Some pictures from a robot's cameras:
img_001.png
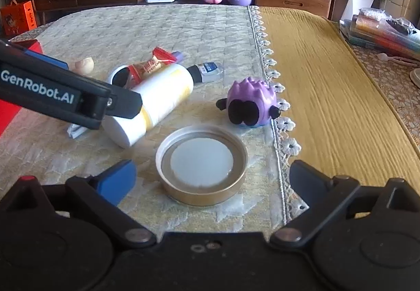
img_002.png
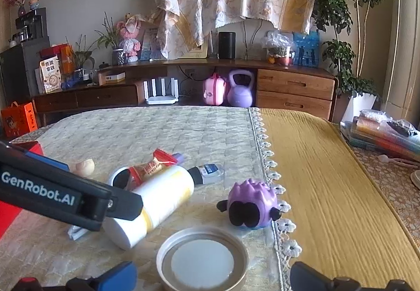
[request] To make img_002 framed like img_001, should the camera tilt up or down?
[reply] down
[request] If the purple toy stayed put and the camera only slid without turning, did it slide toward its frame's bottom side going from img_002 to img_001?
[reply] yes
